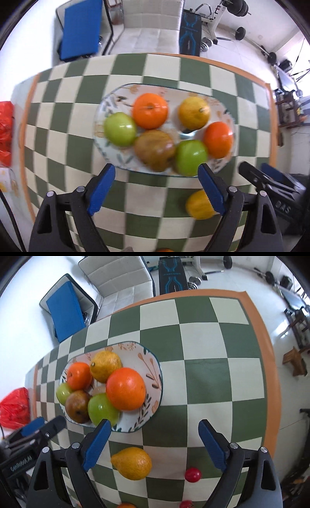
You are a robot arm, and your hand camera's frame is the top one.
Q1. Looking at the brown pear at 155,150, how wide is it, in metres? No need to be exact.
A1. Best guess: 0.06 m.

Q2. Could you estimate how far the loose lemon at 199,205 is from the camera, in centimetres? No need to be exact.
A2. Maybe 16 cm.

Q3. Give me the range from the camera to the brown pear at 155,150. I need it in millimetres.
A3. About 155 mm.

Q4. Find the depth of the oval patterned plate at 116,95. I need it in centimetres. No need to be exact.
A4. It's about 21 cm away.

